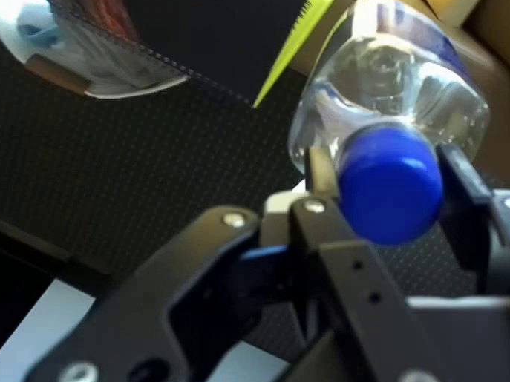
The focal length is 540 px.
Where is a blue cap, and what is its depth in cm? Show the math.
Location: (390, 199)
Edge pixels: (386, 124), (395, 245)
Apparent size = sqrt((395 - 386)^2 + (245 - 124)^2) = 121 px
Real size ≈ 3.8 cm
Depth = focal length * real size / apparent size = 540 * 3.8 / 121 = 17.0 cm
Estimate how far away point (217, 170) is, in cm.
139.1
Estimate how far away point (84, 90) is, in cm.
98.6
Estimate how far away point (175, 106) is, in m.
1.323
